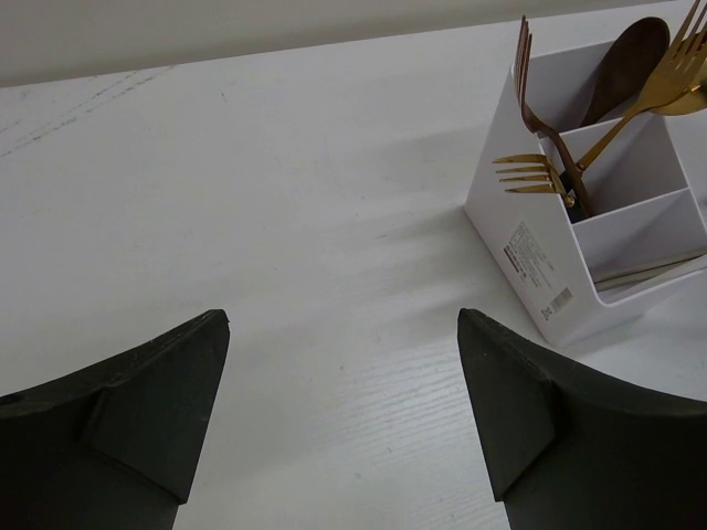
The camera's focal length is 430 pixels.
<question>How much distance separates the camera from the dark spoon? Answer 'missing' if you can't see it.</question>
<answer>Somewhere near 27.6 centimeters.</answer>
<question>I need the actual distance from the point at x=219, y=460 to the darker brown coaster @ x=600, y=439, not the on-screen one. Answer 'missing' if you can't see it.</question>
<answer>missing</answer>
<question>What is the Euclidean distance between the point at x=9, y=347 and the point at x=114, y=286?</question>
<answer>~7.6 centimeters</answer>
